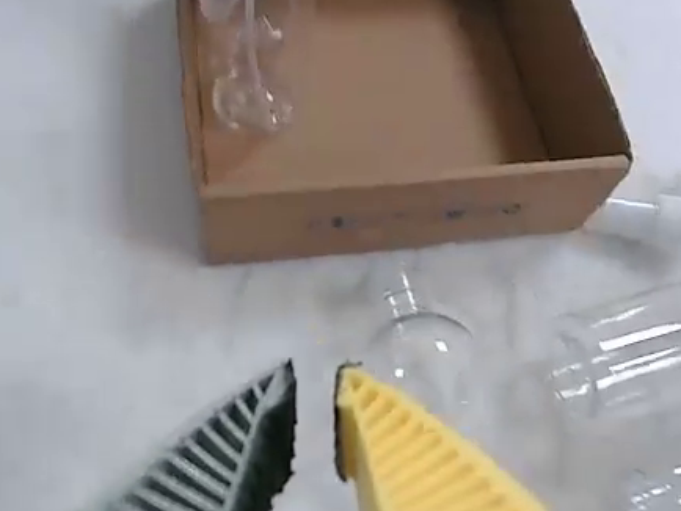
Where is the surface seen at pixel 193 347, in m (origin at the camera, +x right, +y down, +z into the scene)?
(-0.052, 0.033, 0.255)

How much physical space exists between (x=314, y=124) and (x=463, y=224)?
77 mm

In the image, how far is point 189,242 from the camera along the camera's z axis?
272 millimetres

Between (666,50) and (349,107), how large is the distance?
0.16 meters

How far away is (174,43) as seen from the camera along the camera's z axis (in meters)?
0.31

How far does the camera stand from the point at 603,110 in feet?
0.88

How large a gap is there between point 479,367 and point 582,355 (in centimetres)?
4.1

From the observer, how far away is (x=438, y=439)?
0.354 ft

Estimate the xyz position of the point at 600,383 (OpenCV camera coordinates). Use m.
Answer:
(0.097, 0.048, 0.265)

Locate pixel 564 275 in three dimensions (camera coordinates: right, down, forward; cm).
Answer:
(8.9, 0.8, 28.2)

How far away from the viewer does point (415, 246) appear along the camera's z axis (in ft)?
0.92

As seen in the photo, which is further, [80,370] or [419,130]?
[419,130]

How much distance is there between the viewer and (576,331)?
0.27 meters

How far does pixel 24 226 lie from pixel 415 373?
156 mm

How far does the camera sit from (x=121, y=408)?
0.24 meters

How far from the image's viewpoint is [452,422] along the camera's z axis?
0.25 metres

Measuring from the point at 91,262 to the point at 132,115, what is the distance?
0.221 ft

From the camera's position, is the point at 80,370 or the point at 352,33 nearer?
the point at 80,370

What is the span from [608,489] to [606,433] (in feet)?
0.06

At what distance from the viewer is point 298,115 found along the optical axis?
29.7 cm
